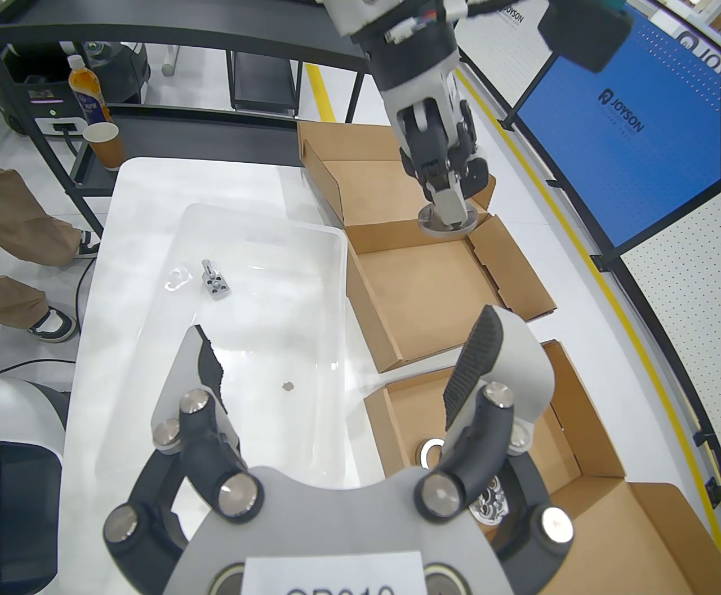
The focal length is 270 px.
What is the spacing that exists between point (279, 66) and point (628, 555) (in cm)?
218.5

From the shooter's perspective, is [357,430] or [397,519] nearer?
[397,519]

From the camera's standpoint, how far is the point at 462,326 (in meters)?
0.46

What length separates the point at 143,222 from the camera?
1.252 feet

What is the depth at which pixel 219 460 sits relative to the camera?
2.59 inches

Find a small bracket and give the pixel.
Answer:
(213, 280)

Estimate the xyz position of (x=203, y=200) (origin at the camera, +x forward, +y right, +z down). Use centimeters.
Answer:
(41.9, -23.8, -14.3)

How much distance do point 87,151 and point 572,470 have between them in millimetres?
1171

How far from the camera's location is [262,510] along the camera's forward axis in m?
0.06

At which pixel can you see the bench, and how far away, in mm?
[141, 224], 379 mm

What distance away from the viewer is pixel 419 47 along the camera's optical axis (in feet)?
0.49

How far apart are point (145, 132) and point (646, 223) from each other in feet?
6.52

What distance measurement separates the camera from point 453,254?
528mm

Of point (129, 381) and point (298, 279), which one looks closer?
point (129, 381)

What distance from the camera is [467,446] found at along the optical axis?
0.223 ft

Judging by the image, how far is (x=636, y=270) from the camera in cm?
115.0

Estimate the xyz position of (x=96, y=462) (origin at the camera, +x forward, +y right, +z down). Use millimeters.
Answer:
(253, -258, 170)

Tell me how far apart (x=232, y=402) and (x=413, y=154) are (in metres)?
0.31

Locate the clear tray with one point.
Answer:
(341, 248)

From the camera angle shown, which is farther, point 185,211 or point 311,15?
point 311,15
